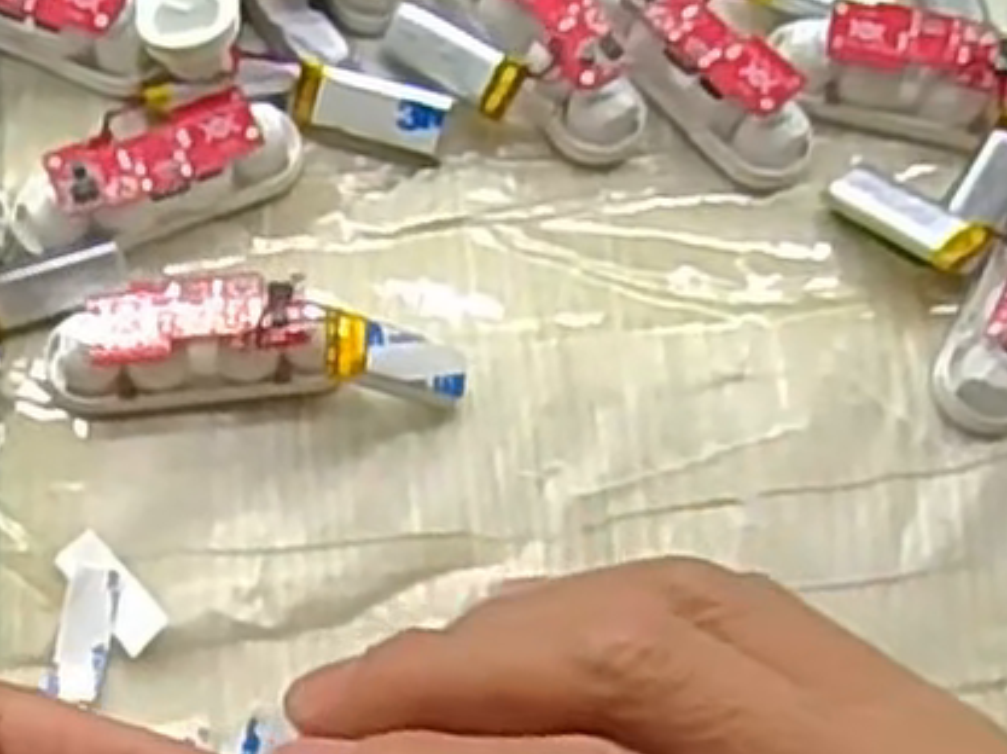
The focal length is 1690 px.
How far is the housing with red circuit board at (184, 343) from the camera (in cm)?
34.1
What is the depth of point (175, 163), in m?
0.346
